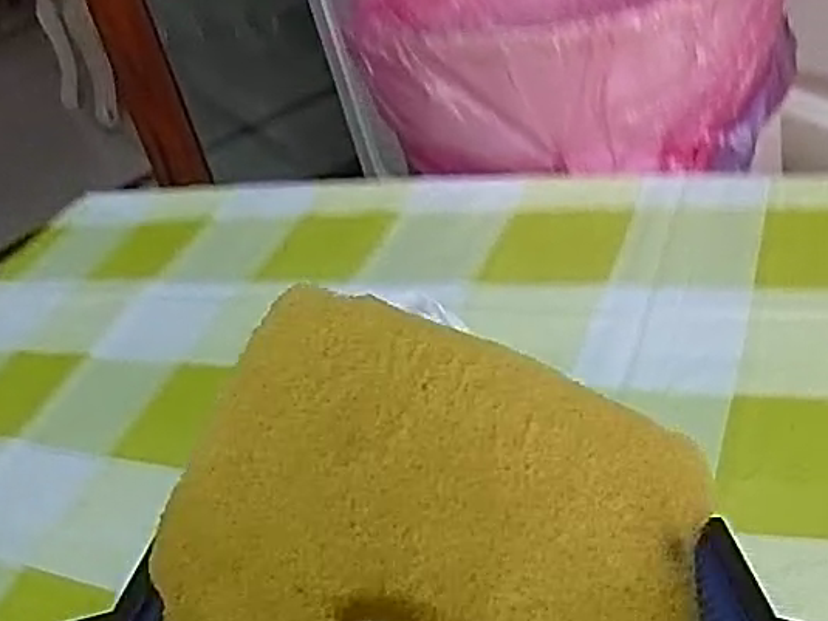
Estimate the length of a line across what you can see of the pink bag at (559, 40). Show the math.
Actual span ≈ 21.8 cm
Edges: (354, 48), (787, 32)
Apparent span = √((787 − 354)² + (48 − 32)²) = 433 px
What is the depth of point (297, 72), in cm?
162.4
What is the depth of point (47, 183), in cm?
240.5
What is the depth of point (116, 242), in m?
0.51
